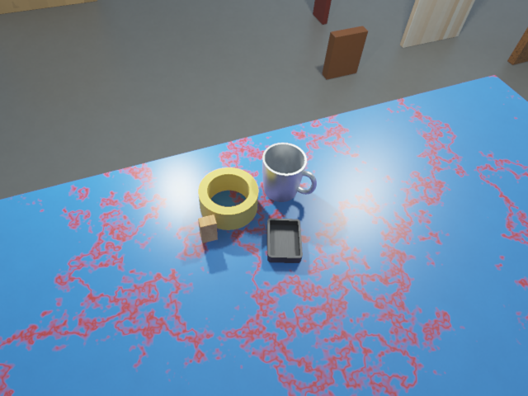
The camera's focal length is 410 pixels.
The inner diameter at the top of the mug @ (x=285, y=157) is 73mm.
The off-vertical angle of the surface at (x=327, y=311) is 90 degrees.
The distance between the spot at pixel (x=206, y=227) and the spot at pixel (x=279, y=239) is 132mm.
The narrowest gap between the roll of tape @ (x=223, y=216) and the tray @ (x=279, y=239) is 29mm.
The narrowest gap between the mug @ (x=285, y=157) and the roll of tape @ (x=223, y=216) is 17mm.
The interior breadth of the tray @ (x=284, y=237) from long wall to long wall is 51mm.
